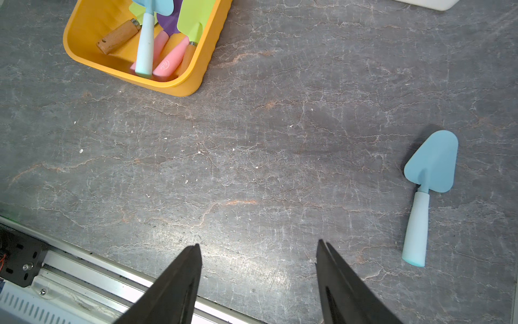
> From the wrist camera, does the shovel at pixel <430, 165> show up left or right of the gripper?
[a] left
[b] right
[b] right
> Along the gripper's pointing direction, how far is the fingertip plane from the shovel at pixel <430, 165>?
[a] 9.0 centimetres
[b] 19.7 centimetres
[b] 19.7 centimetres
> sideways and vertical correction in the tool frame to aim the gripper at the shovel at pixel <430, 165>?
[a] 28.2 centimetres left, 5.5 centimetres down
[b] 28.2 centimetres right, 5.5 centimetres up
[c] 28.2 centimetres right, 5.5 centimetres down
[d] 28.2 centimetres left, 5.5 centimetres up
[c] 28.2 centimetres right, 5.5 centimetres down
